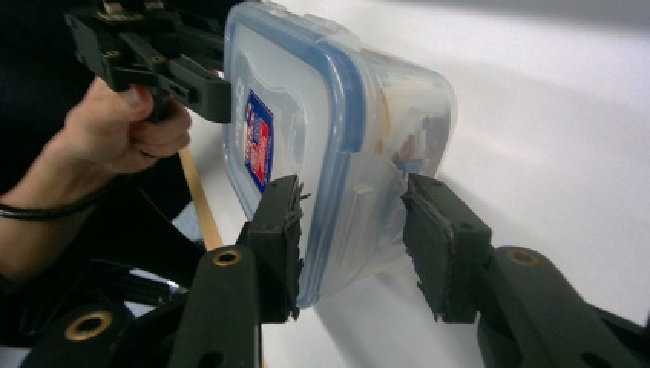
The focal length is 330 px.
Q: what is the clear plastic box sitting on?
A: it's sitting on a white surface.
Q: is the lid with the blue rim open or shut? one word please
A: shut
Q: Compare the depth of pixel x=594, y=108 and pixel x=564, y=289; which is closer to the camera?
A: pixel x=564, y=289
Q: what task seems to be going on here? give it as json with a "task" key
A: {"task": "gripping or handling a clear plastic box with two grippers"}
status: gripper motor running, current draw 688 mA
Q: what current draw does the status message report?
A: the reported current draw is 688 mA.
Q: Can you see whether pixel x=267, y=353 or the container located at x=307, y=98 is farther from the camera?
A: pixel x=267, y=353
